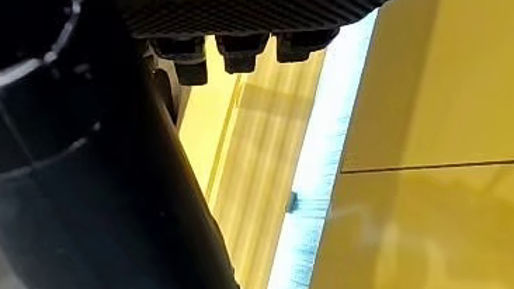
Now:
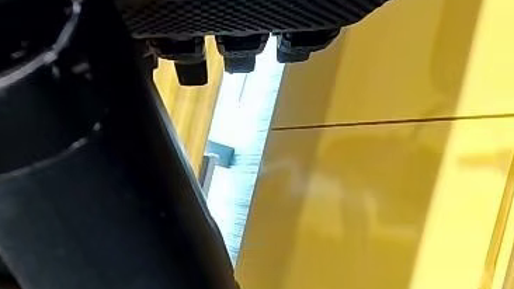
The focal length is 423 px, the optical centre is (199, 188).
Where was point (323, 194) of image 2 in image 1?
[400, 243]
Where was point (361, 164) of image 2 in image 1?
[444, 210]
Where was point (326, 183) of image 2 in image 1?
[403, 230]
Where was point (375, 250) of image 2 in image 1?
out of view
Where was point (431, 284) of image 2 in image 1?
out of view
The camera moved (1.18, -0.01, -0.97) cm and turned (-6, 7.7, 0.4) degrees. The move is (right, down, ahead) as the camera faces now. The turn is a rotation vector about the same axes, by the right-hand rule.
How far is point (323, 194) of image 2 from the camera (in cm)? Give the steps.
Same point in image 1: (400, 243)
Lens distortion: small
Without the rotation = (400, 243) rotated by (6, -7.7, -0.4) degrees = (333, 196)
Disparity in x = 333 - 323 = 10 px
Pixels from centre = 333 - 199 = 134 px
Depth = (focal length * move right - pixels from centre * move ahead) / disparity = (423 * 1.18 - 134 * (-0.97)) / 10 = (499.14 - (-129.98)) / 10 = 629.12 / 10 = 62.9 cm
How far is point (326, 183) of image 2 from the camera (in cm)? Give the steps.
Same point in image 1: (403, 230)
Lens distortion: small
Without the rotation = (403, 230) rotated by (6, -7.7, -0.4) degrees = (336, 183)
Disparity in x = 336 - 326 = 10 px
Pixels from centre = 336 - 199 = 137 px
Depth = (focal length * move right - pixels from centre * move ahead) / disparity = (423 * 1.18 - 137 * (-0.97)) / 10 = (499.14 - (-132.89)) / 10 = 632.03 / 10 = 63.2 cm
